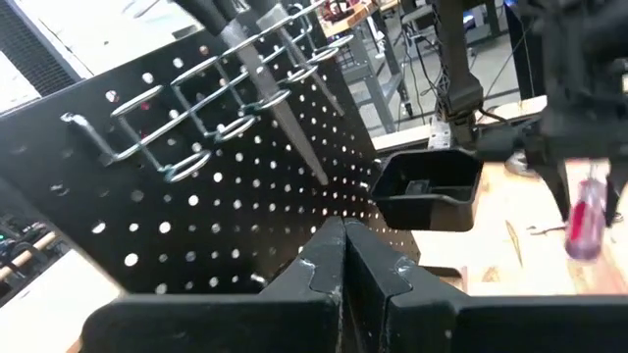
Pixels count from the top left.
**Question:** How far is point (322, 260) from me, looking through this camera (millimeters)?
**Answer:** 73mm

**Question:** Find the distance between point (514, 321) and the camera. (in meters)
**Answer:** 0.034m

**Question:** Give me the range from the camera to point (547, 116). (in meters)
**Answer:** 0.319m

